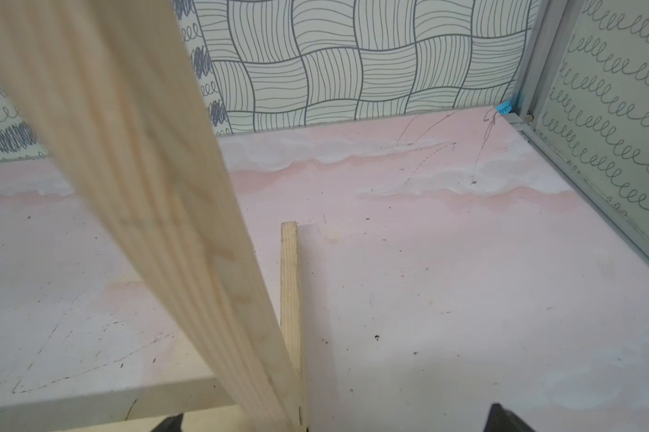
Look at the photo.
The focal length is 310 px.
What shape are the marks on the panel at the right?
loopy, curly lines
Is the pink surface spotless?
No, it has dark specks.
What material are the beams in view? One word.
wood
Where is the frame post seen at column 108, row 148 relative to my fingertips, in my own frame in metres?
Left by 0.028 metres / up by 0.081 metres / back by 0.024 metres.
